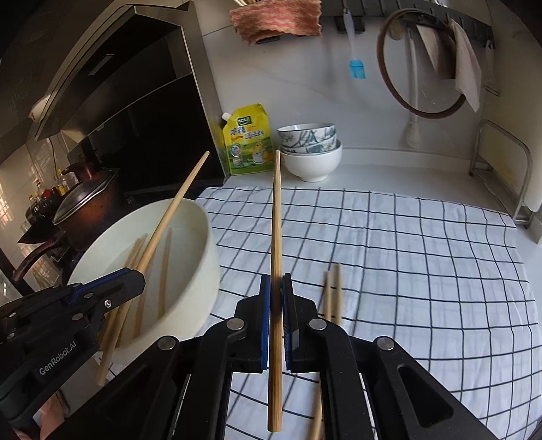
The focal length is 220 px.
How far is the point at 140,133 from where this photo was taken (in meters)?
0.518

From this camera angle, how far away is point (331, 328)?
72mm

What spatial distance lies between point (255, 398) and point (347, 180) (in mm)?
430

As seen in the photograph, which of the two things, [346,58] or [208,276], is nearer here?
[208,276]

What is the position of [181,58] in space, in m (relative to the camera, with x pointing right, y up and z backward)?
(-0.205, 0.372, -0.363)

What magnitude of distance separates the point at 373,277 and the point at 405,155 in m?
0.364

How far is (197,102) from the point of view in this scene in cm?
43.0

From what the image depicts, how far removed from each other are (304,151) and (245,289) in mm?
270

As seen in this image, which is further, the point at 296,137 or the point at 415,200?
the point at 296,137

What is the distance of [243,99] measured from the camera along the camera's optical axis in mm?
483

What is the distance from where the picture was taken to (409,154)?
437 mm

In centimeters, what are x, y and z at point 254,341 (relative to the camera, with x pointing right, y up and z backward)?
(-0.6, -4.4, -6.9)

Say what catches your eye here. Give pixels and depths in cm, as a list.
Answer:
- yellow pouch (248, 140): 52.9 cm

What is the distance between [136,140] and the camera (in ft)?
1.771

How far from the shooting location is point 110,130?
0.533 m

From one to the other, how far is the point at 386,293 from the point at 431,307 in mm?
63

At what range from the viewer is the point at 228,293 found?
276 mm

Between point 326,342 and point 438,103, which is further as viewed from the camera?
point 438,103
